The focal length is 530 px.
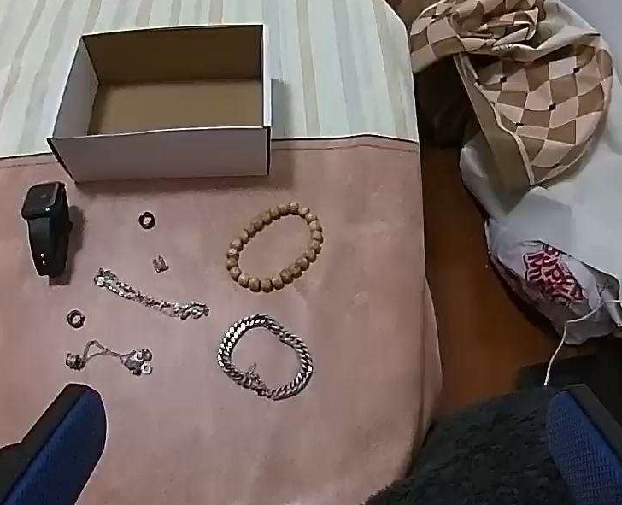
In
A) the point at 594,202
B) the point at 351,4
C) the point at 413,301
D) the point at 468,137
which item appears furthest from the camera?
the point at 468,137

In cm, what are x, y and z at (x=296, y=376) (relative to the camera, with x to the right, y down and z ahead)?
(-1.1, 9.4, 39.1)

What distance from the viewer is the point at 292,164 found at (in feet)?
1.531

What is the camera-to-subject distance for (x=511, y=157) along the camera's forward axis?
0.771 meters

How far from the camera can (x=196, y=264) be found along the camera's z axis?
1.387 ft

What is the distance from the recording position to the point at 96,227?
0.429 metres

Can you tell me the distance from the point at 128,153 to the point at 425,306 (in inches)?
10.98

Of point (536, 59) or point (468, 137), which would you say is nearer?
point (536, 59)

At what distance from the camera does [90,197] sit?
441mm

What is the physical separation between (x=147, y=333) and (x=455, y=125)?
753mm

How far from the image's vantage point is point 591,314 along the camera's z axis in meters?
0.706

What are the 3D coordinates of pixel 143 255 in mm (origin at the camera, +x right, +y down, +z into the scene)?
(-138, 3, 422)

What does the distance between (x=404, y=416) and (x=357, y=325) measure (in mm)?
80

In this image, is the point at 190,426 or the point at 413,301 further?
the point at 413,301

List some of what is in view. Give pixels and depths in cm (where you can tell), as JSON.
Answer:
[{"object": "thin silver chain", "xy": [165, 308]}, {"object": "wooden bead bracelet", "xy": [275, 248]}, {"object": "silver chain bracelet", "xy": [266, 356]}, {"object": "black smartwatch", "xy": [46, 226], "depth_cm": 38.0}, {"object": "open empty cardboard box", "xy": [168, 154], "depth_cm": 42.0}]

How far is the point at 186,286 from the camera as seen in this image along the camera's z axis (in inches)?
16.33

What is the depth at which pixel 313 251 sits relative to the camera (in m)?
0.430

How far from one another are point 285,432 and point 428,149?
0.775 m
